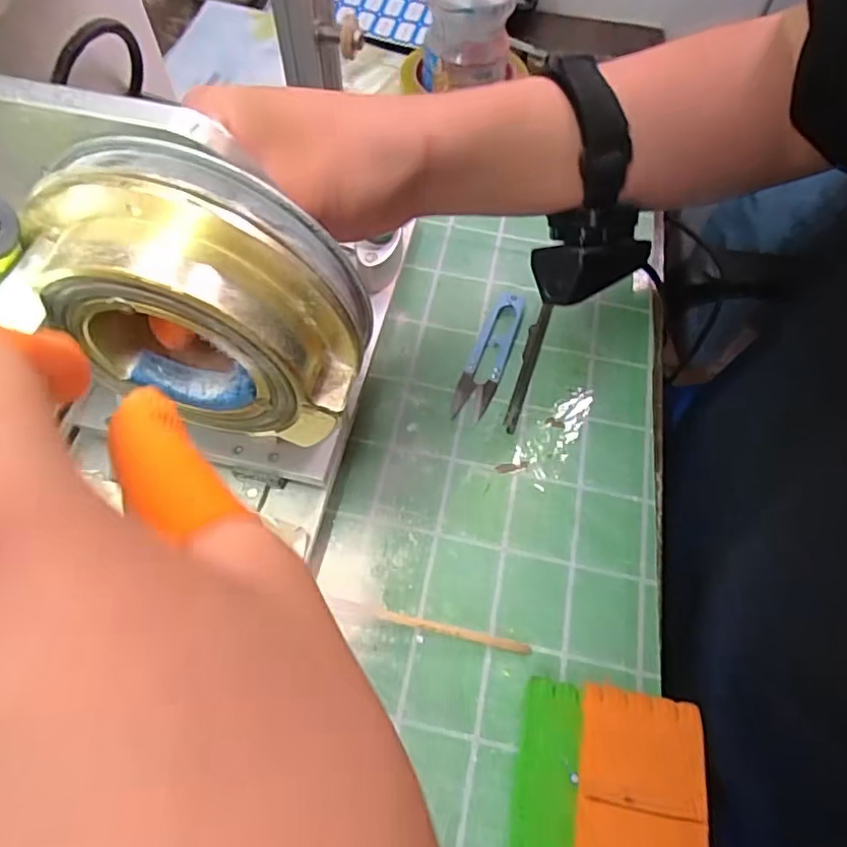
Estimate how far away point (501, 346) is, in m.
0.380
